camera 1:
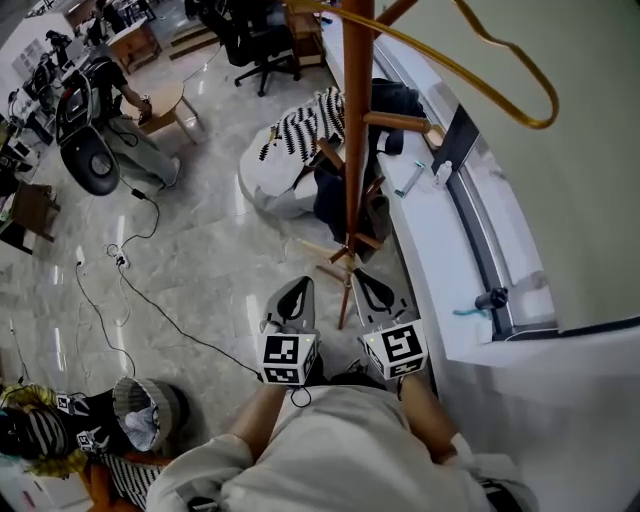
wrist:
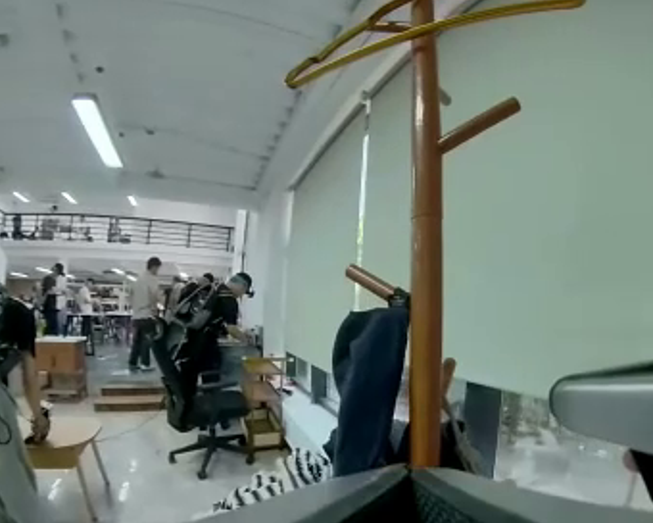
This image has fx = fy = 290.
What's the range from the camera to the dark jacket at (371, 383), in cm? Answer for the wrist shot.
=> The depth is 24 centimetres.
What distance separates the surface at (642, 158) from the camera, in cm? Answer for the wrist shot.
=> 43 centimetres from the camera.
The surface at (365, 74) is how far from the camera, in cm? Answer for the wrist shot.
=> It's 177 centimetres away.
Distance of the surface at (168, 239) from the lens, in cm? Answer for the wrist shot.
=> Its depth is about 480 centimetres.
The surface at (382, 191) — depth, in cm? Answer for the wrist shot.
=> It's roughly 155 centimetres from the lens.
